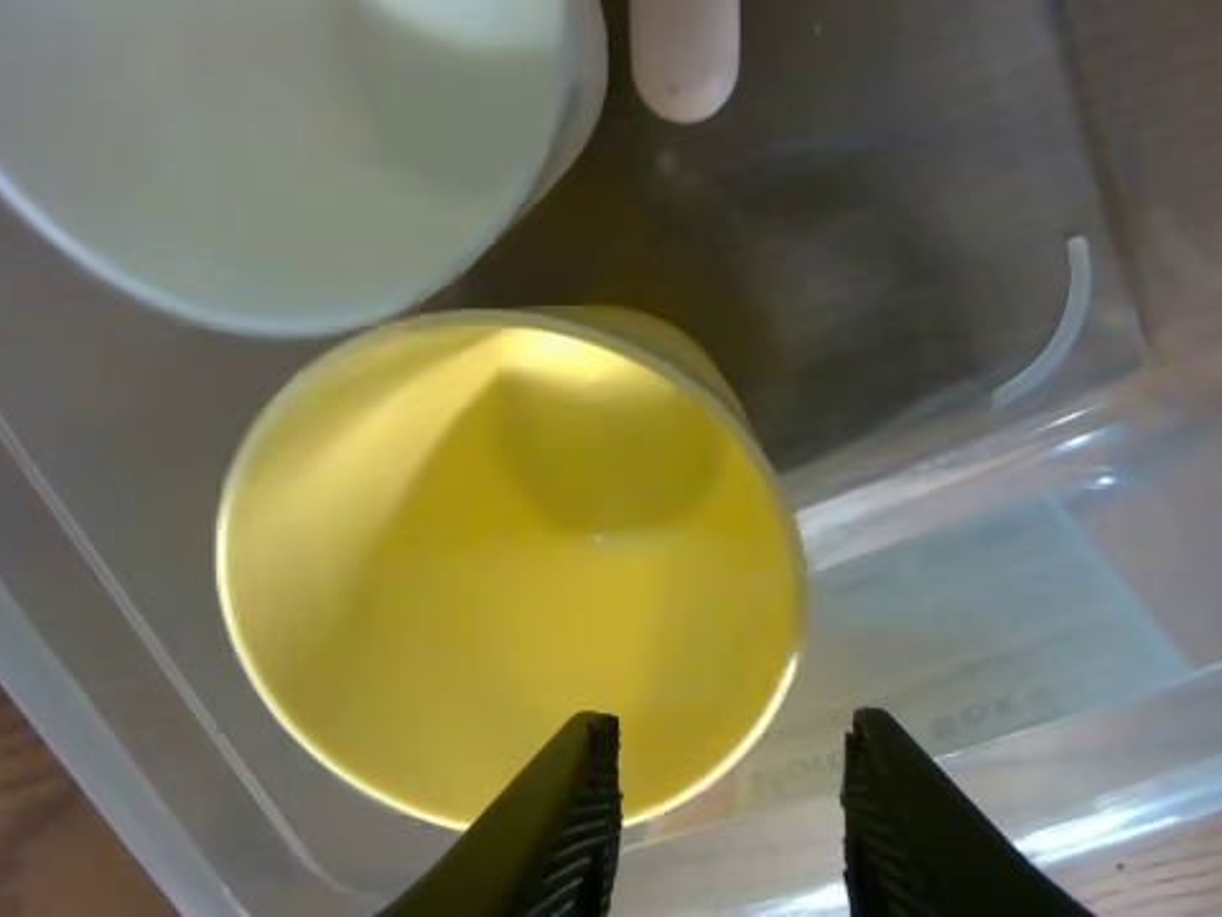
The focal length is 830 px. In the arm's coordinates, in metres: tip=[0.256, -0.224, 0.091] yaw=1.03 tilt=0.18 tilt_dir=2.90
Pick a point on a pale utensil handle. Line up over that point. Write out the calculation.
Pale utensil handle: at (683, 59)
Where the gripper would land: (731, 484)
Offset right in the picture ≈ -0.011 m
Offset up in the picture ≈ 0.090 m
Picture right, in the arm's axes = (cos(yaw), sin(yaw)) = (cos(1.03), sin(1.03)) = (0.515, 0.857)
Picture up, in the arm's axes = (-sin(yaw), cos(yaw)) = (-0.857, 0.515)
Move = offset right · picture right + offset up · picture up = -0.011 · (0.515, 0.857) + 0.090 · (-0.857, 0.515) = (-0.083, 0.037) m
Goal = tip + move = (0.256, -0.224) + (-0.083, 0.037) = (0.173, -0.187) m
Length of the move = √((-0.083)² + 0.037²) = 0.091 m
Lined up before the move (within 0.02 m)? 0.091 ≥ 0.02, so no
